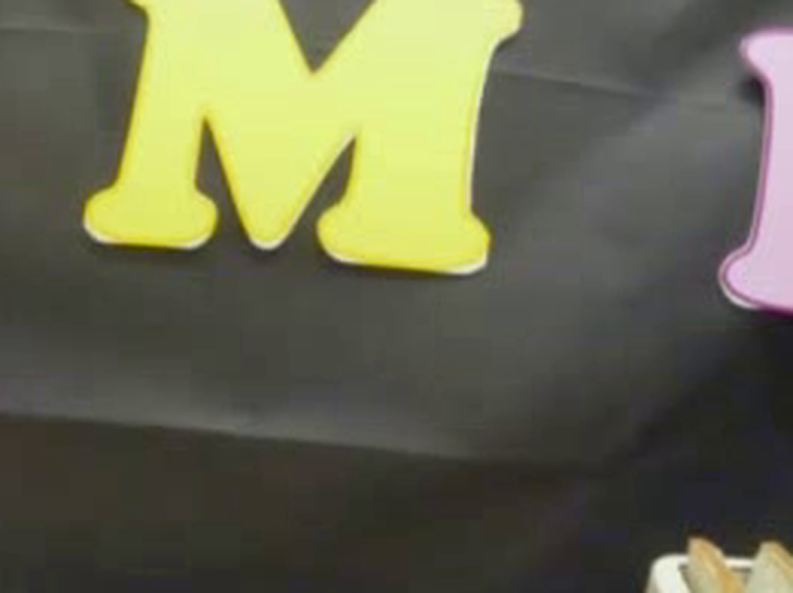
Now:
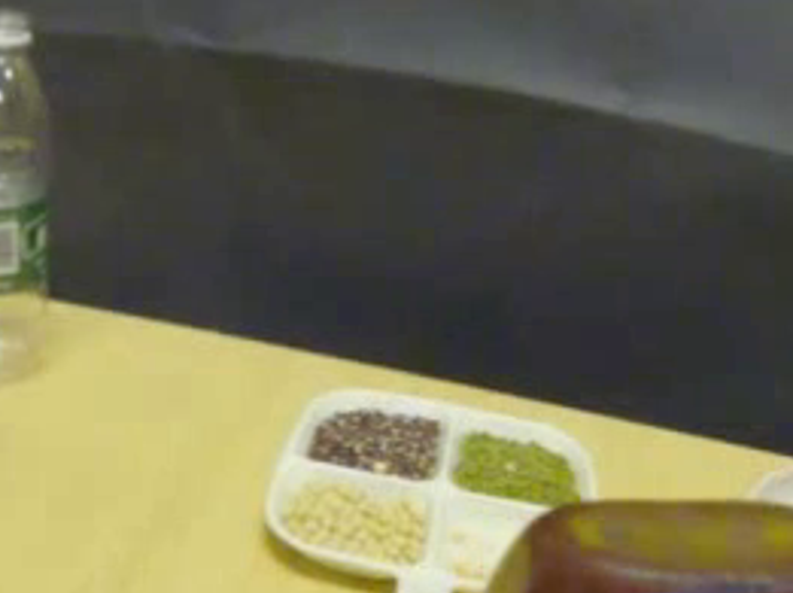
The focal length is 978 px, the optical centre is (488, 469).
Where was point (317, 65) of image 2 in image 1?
[22, 409]
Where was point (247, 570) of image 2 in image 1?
out of view
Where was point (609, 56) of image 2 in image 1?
[229, 382]
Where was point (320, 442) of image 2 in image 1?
out of view
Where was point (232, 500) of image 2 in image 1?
out of view
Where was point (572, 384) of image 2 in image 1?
out of view
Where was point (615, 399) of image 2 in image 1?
out of view
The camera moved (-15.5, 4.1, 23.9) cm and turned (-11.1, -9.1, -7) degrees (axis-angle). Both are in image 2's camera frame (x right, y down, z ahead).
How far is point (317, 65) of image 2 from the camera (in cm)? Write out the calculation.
In image 1: (22, 409)
Lens distortion: too large to triangulate
Depth ≈ 59.8 cm
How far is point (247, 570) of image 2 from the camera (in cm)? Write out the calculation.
In image 1: out of view, so can't triangulate
Depth ≈ 40.9 cm
